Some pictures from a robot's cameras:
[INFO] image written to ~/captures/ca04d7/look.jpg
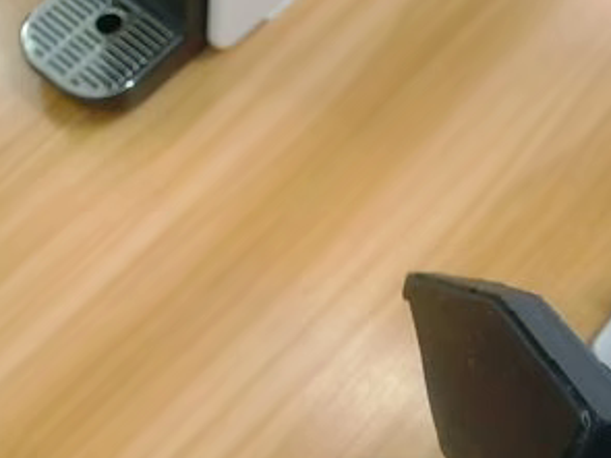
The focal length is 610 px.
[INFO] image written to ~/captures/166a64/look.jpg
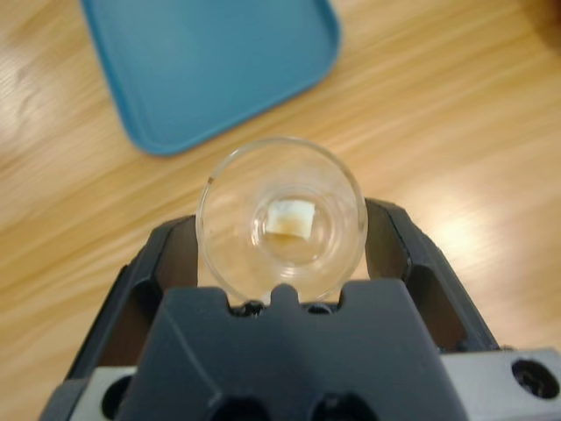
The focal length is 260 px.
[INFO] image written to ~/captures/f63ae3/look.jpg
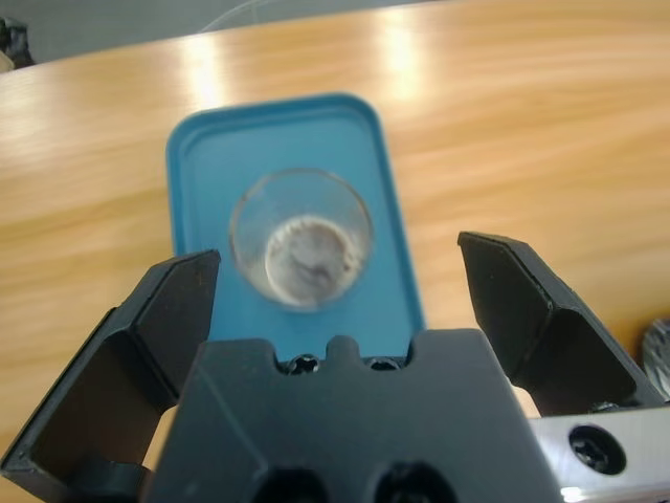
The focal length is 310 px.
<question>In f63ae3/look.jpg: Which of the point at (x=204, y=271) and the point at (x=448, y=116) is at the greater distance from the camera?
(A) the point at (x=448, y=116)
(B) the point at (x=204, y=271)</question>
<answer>A</answer>
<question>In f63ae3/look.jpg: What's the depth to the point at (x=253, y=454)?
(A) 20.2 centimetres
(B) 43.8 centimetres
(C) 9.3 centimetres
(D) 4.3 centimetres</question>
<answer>D</answer>
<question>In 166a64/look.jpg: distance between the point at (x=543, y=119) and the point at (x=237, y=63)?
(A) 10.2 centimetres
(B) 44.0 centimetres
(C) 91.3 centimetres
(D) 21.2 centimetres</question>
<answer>D</answer>
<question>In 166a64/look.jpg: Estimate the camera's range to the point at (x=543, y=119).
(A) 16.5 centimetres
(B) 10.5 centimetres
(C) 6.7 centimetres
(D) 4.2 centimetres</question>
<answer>A</answer>
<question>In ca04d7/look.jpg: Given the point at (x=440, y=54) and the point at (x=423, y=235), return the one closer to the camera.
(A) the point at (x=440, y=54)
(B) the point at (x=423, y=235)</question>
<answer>B</answer>
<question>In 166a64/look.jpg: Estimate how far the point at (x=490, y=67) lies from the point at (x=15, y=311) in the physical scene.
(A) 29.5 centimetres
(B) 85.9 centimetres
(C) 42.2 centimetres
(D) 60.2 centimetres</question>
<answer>C</answer>
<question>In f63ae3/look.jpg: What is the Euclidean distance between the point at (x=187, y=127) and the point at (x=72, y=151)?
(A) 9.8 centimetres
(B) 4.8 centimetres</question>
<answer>A</answer>
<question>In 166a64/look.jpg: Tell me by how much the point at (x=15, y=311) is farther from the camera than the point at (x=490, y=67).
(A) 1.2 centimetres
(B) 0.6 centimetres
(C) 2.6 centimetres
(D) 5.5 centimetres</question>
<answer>D</answer>
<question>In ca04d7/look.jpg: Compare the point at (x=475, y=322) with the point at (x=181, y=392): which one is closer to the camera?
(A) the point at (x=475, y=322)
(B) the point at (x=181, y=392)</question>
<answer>A</answer>
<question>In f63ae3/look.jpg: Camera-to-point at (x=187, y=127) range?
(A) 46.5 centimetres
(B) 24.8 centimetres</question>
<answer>B</answer>
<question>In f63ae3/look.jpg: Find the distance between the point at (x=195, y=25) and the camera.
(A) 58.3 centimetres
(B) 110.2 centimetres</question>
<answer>B</answer>
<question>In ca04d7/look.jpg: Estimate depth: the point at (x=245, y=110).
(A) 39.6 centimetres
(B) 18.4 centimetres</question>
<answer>A</answer>
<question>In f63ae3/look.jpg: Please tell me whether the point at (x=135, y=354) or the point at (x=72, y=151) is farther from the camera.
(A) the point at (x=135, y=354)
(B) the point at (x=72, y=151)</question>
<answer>B</answer>
